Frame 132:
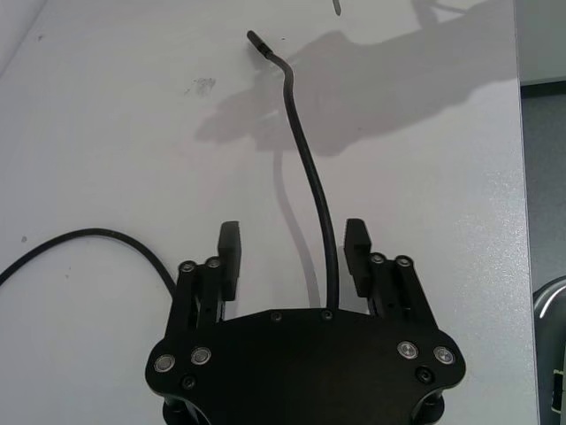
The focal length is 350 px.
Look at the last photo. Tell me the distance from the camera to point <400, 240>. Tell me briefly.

Estimated at 21 cm.

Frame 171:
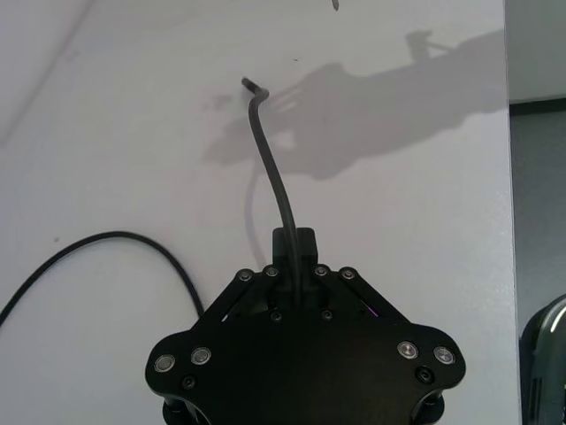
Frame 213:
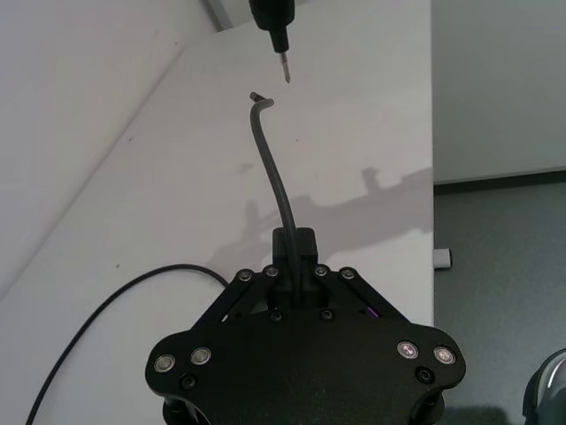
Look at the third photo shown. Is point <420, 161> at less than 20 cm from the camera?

no

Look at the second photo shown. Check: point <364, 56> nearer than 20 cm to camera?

no

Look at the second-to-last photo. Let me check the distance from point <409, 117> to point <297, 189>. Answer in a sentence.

The distance is about 10 cm.

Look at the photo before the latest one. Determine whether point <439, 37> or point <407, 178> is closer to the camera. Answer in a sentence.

The closer one is point <407, 178>.

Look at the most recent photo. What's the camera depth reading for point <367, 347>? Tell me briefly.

Estimated at 11 cm.

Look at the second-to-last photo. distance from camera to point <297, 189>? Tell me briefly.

Close to 27 cm.

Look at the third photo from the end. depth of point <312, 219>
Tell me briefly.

24 cm or so.

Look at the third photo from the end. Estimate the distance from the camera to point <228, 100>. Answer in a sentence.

The depth is 30 cm.

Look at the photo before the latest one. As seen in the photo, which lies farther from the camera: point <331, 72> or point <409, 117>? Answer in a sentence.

Point <331, 72> is further.

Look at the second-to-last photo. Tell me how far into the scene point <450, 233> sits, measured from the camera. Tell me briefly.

22 cm or so.

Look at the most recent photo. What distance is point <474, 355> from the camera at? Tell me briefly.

Around 88 cm.

